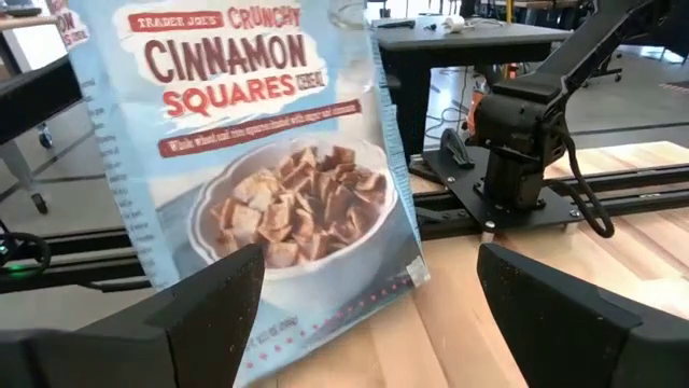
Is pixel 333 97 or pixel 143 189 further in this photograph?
pixel 333 97

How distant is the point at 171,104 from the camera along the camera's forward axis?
20.6 cm

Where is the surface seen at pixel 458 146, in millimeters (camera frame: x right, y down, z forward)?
(173, -74, 519)

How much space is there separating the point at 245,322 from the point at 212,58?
182mm

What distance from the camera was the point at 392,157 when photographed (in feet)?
1.046

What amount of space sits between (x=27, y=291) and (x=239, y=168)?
30.2 centimetres

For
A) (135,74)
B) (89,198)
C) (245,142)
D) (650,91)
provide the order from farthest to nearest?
(650,91) → (89,198) → (245,142) → (135,74)

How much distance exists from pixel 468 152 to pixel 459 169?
0.052 metres

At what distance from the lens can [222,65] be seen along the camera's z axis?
22.2cm

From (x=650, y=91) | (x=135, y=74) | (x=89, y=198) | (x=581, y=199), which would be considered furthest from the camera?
(x=650, y=91)

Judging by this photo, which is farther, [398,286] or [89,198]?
[89,198]

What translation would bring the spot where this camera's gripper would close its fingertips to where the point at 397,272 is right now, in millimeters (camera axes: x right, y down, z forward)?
(39, 50, 205)

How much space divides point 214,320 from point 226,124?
0.580 ft

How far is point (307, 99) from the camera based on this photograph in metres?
0.266

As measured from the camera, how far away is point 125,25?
0.610 ft

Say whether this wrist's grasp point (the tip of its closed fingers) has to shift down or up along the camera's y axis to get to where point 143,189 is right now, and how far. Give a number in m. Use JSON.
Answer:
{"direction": "up", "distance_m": 0.022}

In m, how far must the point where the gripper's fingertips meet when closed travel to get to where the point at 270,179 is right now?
0.157

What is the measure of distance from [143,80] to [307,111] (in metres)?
0.111

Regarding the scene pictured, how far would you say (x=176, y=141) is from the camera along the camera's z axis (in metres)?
0.209

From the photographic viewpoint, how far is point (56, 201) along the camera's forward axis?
7.030 ft

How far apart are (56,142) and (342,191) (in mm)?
3594

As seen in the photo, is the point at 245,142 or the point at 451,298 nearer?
the point at 245,142

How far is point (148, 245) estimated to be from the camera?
20.4 centimetres

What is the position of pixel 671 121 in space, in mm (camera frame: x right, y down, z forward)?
(2799, -635, 2941)

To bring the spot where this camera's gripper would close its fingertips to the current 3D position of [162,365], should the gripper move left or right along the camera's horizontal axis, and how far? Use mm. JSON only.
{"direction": "left", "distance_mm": 40}

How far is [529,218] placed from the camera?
39.6 cm

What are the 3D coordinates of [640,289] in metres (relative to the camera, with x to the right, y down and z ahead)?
(0.285, 0.089, 0.330)
